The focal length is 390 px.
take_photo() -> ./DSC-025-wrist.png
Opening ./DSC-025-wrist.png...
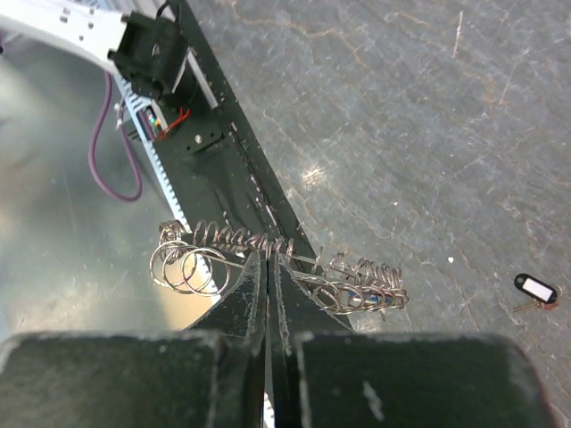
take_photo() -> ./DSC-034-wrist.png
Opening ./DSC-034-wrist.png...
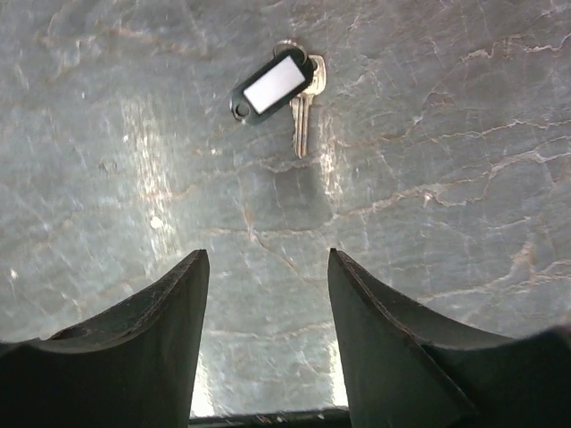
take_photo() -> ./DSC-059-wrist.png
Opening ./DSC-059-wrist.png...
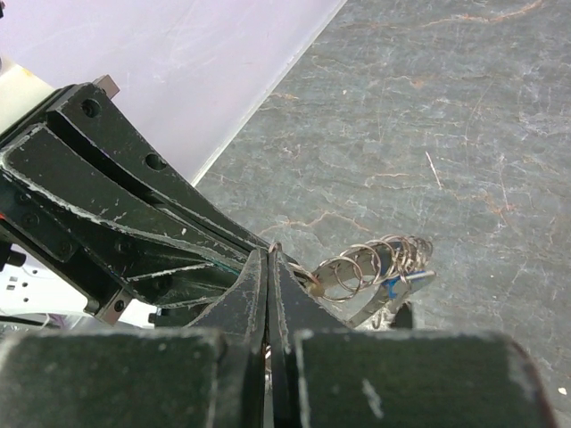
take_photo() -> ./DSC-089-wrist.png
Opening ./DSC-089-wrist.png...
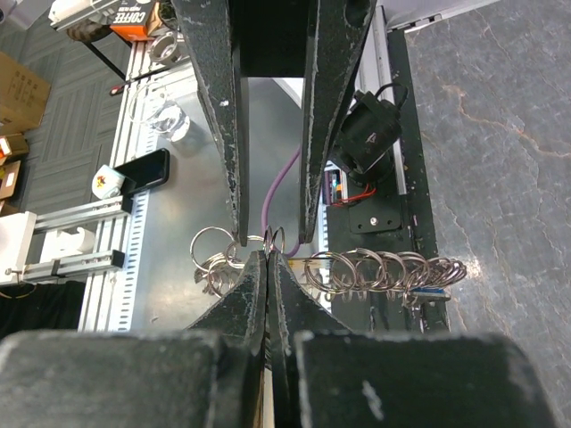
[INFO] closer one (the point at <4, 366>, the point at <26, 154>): The point at <4, 366>
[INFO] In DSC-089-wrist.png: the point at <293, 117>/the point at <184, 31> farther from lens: The point at <293, 117>
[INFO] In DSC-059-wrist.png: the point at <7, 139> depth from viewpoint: 5.5 inches
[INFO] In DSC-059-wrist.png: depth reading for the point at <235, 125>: 31.7 inches
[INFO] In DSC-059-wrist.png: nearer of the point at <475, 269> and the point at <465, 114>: The point at <475, 269>
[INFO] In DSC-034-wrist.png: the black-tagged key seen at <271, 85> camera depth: 7.8 inches
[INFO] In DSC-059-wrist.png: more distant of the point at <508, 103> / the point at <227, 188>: The point at <227, 188>
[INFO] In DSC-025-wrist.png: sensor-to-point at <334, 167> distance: 20.9 inches
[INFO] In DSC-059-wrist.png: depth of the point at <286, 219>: 25.4 inches
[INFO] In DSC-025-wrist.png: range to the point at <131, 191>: 22.3 inches
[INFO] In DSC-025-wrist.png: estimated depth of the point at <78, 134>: 23.4 inches
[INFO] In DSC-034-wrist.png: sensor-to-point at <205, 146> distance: 8.3 inches
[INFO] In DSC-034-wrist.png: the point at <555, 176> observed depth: 8.8 inches
